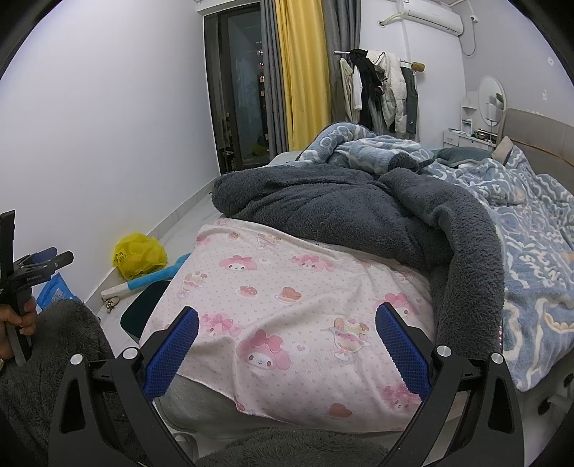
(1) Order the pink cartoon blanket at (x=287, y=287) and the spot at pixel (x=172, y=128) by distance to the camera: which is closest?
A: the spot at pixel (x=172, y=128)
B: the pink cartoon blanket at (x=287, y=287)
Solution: B
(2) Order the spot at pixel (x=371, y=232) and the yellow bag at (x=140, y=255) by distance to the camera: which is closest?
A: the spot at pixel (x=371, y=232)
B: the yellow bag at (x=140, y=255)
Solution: A
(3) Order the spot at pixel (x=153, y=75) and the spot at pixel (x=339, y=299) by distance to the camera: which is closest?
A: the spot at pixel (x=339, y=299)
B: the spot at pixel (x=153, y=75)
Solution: A
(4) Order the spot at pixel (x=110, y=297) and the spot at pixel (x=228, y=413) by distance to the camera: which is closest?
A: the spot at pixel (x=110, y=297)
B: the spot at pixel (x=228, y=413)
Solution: B
